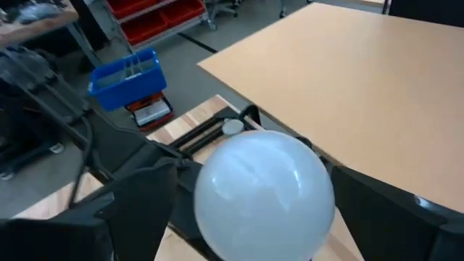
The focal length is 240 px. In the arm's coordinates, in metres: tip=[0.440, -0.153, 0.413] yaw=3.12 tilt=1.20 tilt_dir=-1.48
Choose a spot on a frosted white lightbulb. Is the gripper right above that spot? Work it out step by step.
Frosted white lightbulb: at (264, 192)
Going straight down, the gripper lands at: (255, 171)
Error right in the image ≈ 0.004 m
Error up in the image ≈ -0.019 m
Image right, in the arm's axes = (cos(yaw), sin(yaw)) = (cos(3.12), sin(3.12)) = (-1.000, 0.022)
Image up, in the arm's axes = (-sin(yaw), cos(yaw)) = (-0.022, -1.000)
Move = error right × image right + error up × image up = 0.004 × (-1.000, 0.022) + (-0.019) × (-0.022, -1.000) = (-0.004, 0.019) m
New position = tip + move = (0.440, -0.153) + (-0.004, 0.019) = (0.436, -0.134) m
Distance to move = √((-0.004)² + 0.019²) = 0.019 m
Lined up (within 0.02 m)? 0.019 < 0.02, so yes
